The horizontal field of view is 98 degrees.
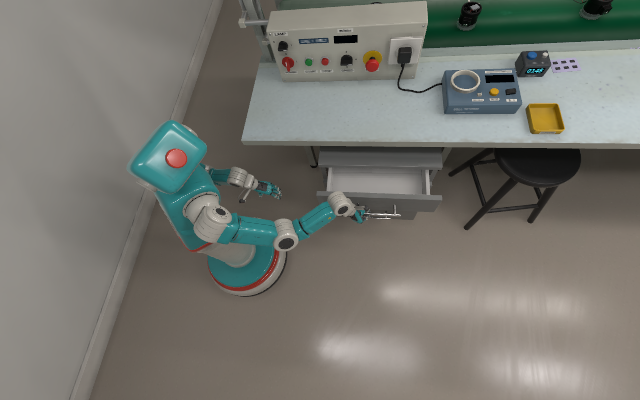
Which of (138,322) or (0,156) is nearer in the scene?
(0,156)

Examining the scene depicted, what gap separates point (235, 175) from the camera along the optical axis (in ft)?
3.173

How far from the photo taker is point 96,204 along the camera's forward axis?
4.498 ft

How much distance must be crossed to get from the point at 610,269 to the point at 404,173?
3.632 feet

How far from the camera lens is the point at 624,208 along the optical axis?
53.91 inches

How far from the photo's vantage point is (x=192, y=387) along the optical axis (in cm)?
131.9

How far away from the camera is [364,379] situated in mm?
1241

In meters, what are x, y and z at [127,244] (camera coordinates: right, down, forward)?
(-1.059, 0.245, 1.547)

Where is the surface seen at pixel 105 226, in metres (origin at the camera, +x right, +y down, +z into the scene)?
(-1.085, 0.134, 1.424)

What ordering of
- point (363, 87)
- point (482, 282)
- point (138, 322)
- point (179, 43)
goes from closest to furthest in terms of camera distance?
point (363, 87) → point (482, 282) → point (138, 322) → point (179, 43)

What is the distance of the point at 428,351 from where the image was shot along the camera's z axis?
1.250 metres

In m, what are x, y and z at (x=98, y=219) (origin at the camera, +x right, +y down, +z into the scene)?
(-1.090, 0.096, 1.385)

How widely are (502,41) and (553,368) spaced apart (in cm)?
129.5

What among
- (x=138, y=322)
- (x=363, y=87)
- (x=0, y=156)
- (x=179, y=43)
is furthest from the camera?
(x=179, y=43)

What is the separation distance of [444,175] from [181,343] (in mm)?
1626

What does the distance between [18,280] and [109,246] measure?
390mm

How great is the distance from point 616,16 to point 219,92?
79.33 inches

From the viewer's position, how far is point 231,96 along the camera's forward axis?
1.992 metres

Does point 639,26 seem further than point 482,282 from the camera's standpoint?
No

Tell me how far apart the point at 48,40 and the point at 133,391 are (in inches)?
62.54

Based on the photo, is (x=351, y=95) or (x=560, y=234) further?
(x=560, y=234)

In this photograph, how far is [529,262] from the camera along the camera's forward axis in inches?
52.49

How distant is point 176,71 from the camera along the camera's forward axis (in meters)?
1.899
